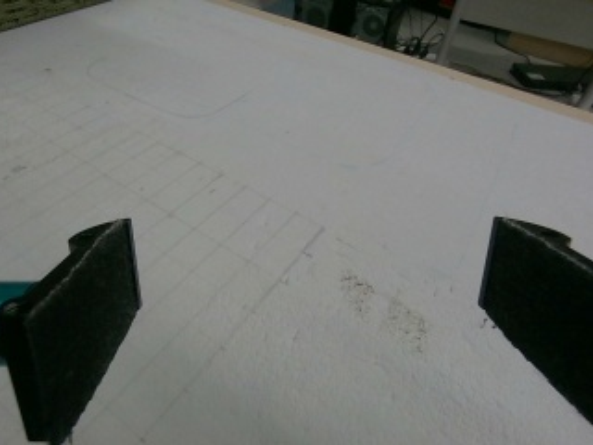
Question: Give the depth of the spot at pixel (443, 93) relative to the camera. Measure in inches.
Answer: approximately 15.0 in

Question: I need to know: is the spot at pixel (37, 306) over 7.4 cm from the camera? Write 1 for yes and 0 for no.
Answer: 0

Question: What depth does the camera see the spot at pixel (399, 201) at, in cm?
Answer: approximately 26.5 cm

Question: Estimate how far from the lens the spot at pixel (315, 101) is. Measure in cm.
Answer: approximately 34.7 cm

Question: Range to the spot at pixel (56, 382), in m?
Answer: approximately 0.062 m

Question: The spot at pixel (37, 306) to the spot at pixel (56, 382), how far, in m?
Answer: approximately 0.014 m

